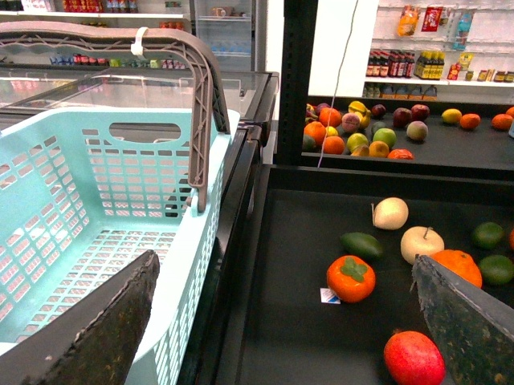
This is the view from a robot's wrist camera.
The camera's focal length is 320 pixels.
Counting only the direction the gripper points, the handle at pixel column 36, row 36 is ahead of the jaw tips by 19.9 cm.
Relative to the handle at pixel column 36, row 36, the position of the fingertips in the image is lower.
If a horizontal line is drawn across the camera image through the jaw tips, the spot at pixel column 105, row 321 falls below it.
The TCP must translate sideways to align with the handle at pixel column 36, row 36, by 18.0 cm left.
